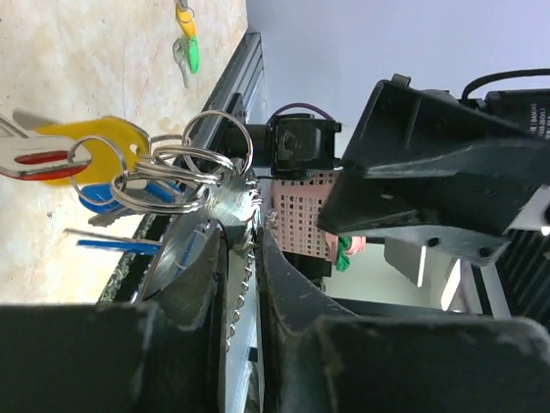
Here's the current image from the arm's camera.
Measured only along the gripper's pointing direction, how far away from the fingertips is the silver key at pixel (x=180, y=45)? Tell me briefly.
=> The silver key at pixel (x=180, y=45) is 0.285 m ahead.
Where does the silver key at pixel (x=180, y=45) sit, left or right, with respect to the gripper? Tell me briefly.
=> Left.
